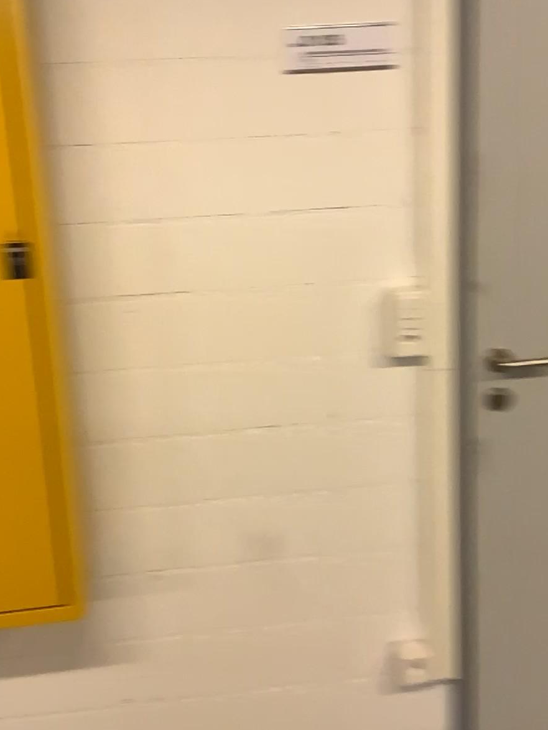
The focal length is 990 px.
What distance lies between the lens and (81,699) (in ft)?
7.16

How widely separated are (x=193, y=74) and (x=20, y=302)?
58 centimetres

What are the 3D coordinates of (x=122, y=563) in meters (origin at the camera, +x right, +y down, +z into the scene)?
(-0.32, 0.42, 2.12)

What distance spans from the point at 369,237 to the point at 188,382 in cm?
48

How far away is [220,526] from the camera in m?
2.14

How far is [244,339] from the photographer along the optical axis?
6.69 feet

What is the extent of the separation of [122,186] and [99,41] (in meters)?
0.27

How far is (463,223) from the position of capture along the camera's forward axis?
80.2 inches

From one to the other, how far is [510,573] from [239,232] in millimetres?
988

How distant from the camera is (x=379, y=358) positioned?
2.07 metres

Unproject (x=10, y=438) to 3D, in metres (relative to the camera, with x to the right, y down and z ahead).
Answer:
(-0.45, 0.12, 1.69)

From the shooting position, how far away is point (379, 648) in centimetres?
226

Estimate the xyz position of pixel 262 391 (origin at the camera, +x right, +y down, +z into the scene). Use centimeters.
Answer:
(-2, 5, 207)

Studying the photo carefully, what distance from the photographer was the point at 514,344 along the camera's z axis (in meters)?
2.13

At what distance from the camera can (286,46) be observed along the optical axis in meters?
1.90

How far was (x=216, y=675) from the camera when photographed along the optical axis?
223 cm

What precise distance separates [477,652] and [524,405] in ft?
1.93
